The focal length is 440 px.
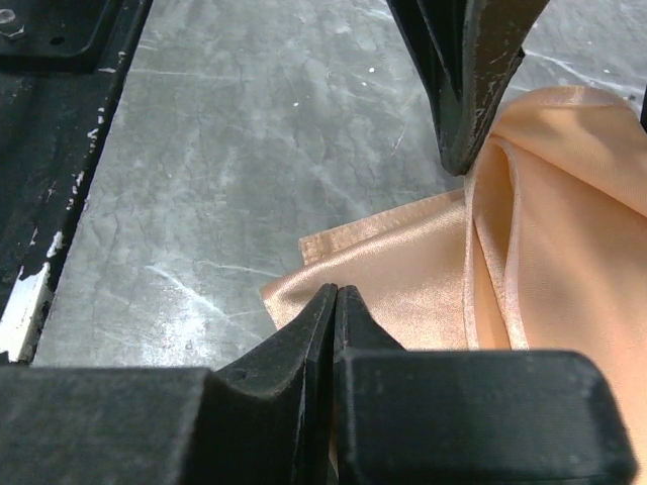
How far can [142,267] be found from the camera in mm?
166

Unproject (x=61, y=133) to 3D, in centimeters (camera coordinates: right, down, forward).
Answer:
(-11.2, -4.7, 19.5)

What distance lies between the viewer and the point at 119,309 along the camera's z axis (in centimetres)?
15.8

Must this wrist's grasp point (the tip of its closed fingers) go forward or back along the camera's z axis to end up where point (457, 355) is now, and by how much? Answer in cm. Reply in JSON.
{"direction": "back", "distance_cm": 11.5}

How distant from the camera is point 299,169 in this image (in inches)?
7.41

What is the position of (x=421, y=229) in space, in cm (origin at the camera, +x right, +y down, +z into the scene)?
(3.7, -0.5, 16.5)

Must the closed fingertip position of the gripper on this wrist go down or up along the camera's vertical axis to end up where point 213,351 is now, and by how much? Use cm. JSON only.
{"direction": "down", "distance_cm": 1.9}

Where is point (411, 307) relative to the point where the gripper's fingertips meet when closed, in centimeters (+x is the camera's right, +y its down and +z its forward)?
(2.6, 0.5, 0.6)

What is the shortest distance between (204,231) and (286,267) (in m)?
0.035

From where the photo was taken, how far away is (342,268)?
160mm

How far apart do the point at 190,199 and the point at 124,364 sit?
0.219 ft

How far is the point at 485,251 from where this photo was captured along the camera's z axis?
0.157 meters

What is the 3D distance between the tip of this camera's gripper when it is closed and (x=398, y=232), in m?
0.036

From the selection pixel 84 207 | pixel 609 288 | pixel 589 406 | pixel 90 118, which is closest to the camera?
pixel 589 406

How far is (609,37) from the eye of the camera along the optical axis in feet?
0.769

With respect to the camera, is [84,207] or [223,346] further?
[84,207]

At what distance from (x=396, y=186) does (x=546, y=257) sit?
0.065 meters

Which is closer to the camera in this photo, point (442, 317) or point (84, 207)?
point (442, 317)

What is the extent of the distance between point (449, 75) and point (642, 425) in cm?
12.5

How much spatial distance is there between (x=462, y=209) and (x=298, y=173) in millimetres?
69

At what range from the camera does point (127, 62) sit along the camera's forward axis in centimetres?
22.0

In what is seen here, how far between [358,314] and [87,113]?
163 mm

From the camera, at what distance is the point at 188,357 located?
0.150 metres

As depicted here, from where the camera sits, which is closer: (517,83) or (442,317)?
(442,317)

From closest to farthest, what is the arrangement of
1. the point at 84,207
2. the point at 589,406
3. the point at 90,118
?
the point at 589,406, the point at 84,207, the point at 90,118

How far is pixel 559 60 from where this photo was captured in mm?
224

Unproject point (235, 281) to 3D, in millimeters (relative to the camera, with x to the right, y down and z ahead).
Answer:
(-32, 14, 163)
